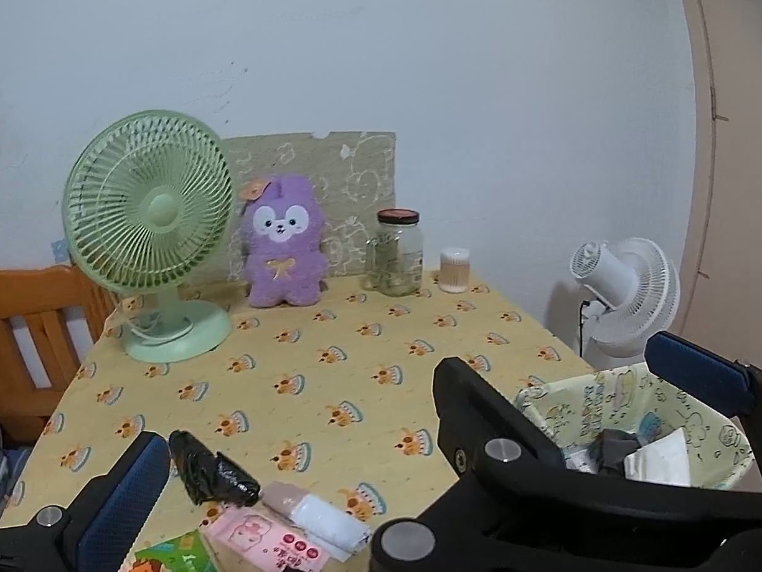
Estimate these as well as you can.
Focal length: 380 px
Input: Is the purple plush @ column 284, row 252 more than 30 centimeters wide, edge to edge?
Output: Nope.
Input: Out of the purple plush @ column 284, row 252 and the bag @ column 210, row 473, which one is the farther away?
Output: purple plush
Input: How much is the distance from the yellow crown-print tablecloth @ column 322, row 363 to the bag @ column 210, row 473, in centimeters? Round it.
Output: 24
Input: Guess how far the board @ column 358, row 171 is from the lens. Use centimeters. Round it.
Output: 66
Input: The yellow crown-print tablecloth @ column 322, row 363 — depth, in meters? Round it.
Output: 0.48
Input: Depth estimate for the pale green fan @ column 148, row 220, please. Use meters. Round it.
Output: 0.37
